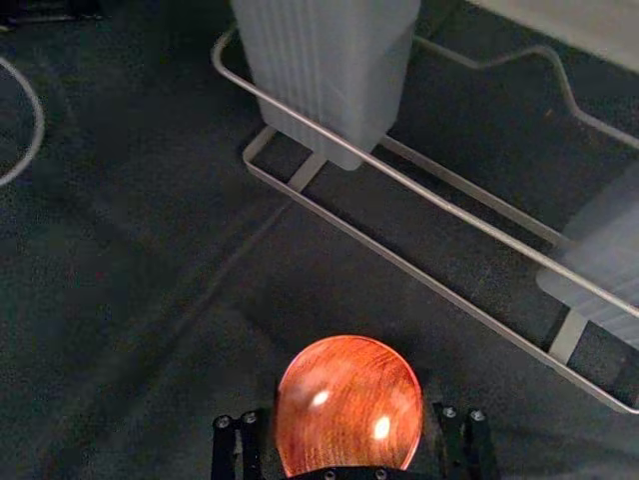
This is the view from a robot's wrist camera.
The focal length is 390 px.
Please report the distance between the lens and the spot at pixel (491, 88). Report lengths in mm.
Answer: 262 mm.
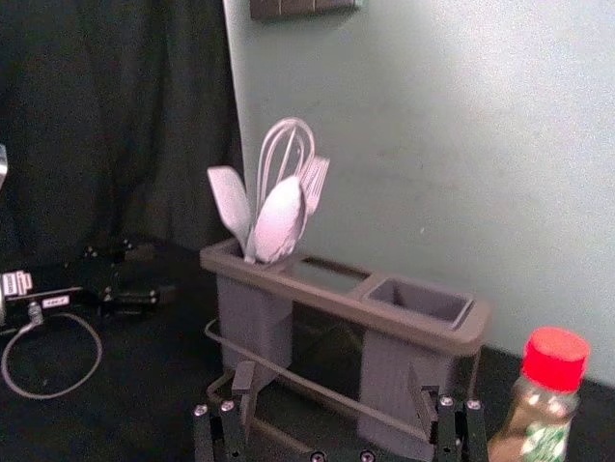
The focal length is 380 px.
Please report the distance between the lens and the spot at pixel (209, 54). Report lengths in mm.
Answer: 879 mm.
